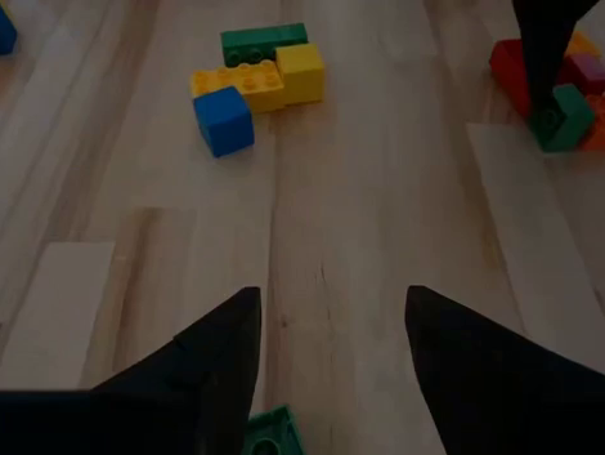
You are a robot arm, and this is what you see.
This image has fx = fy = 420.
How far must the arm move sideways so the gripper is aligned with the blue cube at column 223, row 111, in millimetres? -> left: 59
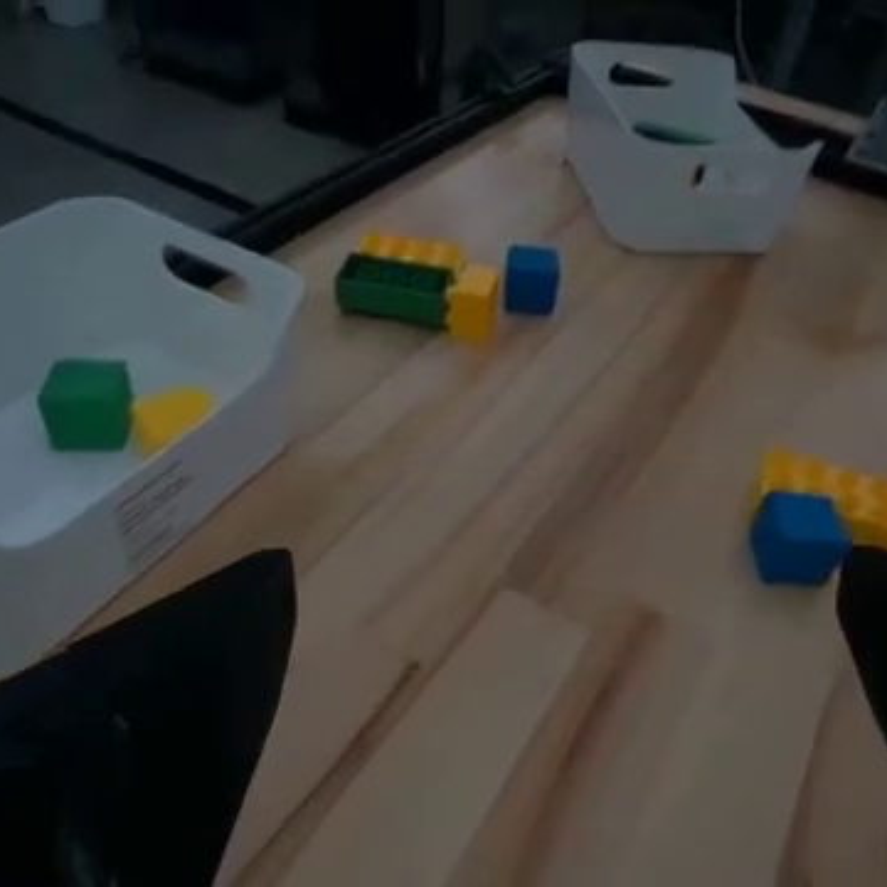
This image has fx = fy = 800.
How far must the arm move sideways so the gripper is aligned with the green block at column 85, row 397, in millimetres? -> left: 190
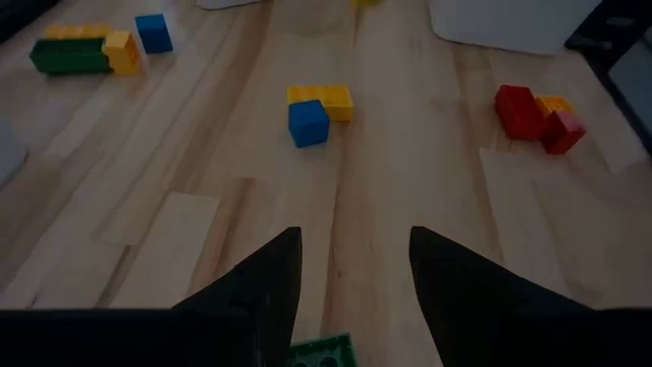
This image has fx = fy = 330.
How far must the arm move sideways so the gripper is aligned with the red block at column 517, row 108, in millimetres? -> right: 186
